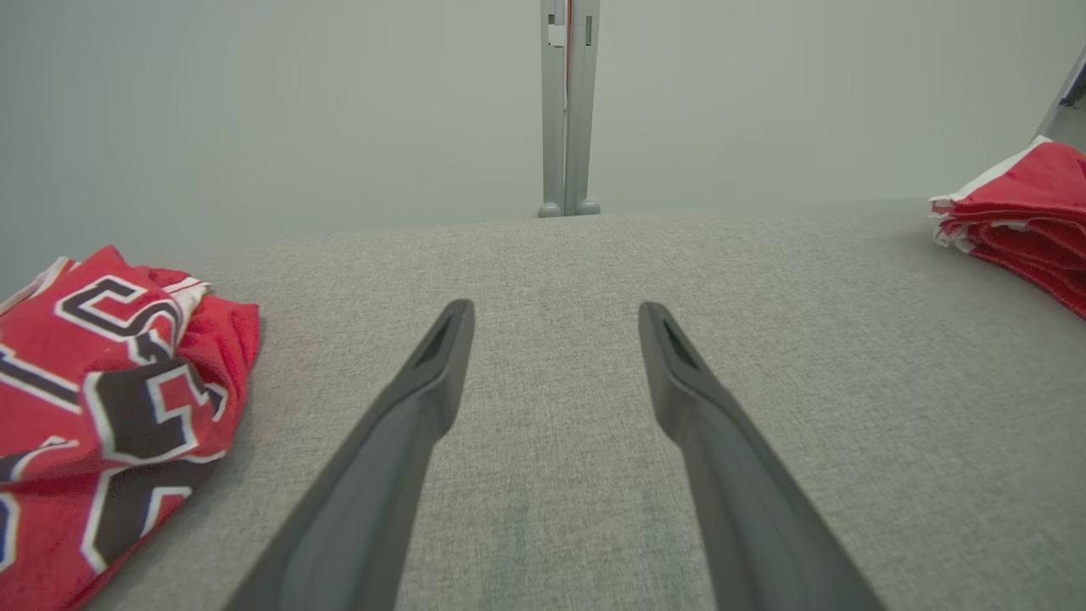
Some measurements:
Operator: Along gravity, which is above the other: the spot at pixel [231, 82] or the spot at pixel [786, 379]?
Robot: The spot at pixel [231, 82].
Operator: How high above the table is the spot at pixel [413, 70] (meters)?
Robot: Approximately 0.065 m.
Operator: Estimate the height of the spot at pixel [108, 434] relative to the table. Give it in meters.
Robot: Approximately 0.050 m.
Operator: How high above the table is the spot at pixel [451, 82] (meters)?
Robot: Approximately 0.047 m.
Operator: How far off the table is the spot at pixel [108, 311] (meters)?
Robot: Approximately 0.059 m.
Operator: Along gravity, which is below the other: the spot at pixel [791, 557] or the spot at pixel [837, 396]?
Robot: The spot at pixel [837, 396].
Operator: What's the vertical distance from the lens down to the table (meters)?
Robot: Approximately 0.150 m.
